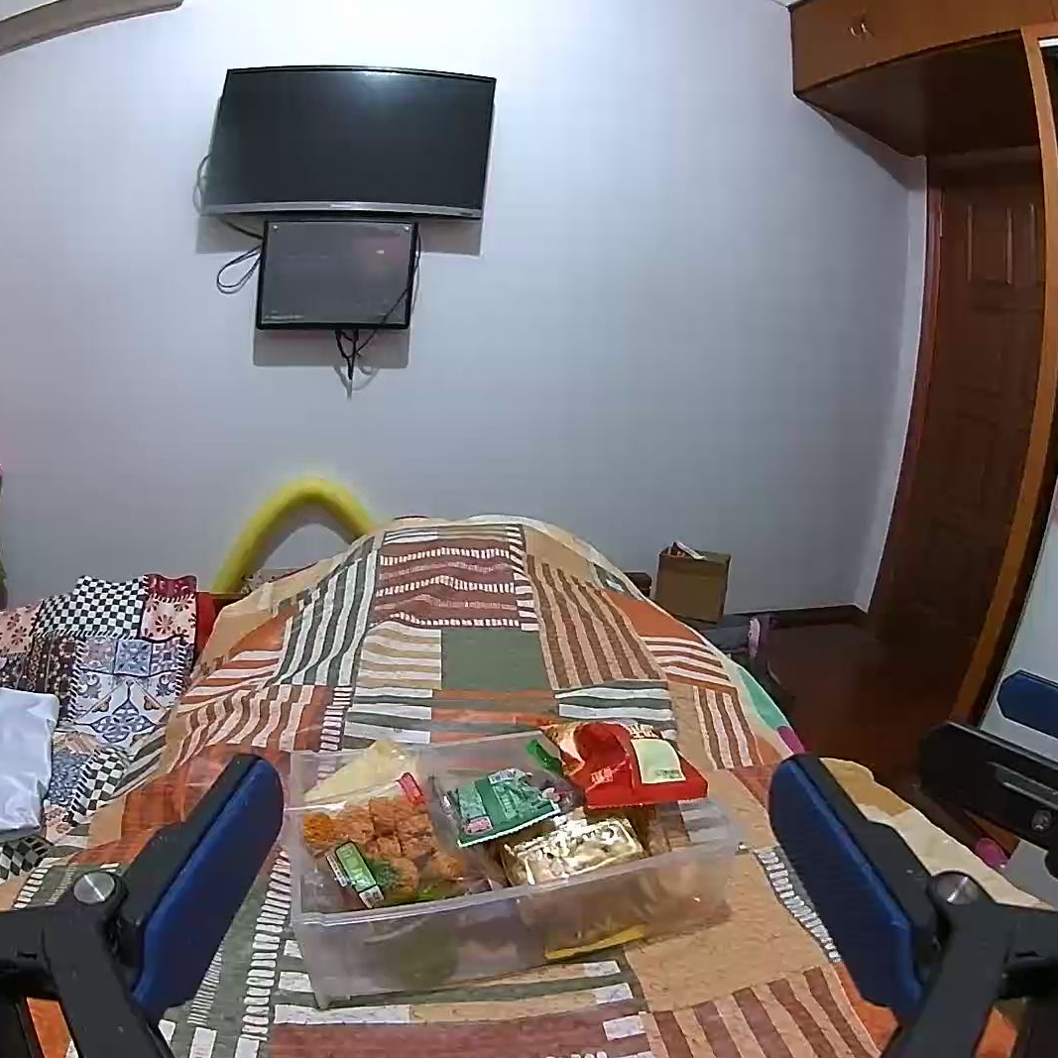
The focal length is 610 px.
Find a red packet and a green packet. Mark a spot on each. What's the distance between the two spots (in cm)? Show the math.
Red packet: pixel (627, 766), depth ≈ 33.9 cm
Green packet: pixel (503, 806), depth ≈ 32.3 cm
Gap in the image plane ≈ 7.3 cm
Depth gap = 33.9 - 32.3 = 1.6 cm
Straight-line distance = √(gap in the image plane² + depth gap²) = √(7.3² + 1.6²) = 7.5 cm
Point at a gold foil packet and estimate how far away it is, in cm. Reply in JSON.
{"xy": [577, 851], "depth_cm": 31.1}
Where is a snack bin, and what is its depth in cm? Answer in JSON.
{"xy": [518, 925], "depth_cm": 28.0}
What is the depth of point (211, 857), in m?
0.078
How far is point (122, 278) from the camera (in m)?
1.174
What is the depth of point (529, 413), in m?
1.655
